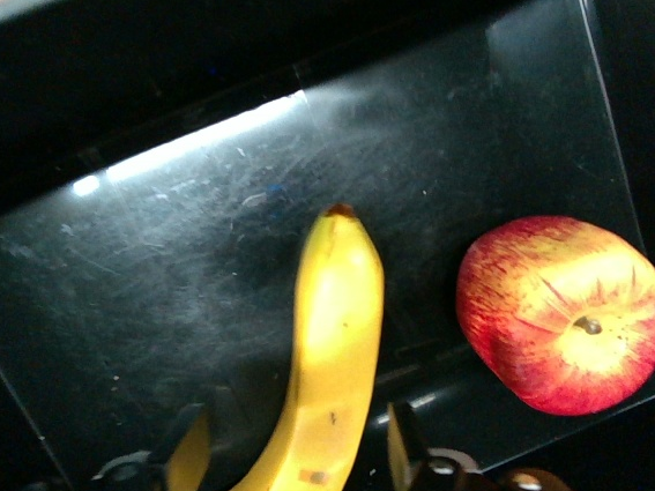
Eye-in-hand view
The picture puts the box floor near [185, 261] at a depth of 7.7 inches.
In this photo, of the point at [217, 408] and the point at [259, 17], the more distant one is the point at [217, 408].
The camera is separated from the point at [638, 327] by 6.0 inches.
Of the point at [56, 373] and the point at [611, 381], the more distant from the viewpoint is the point at [56, 373].
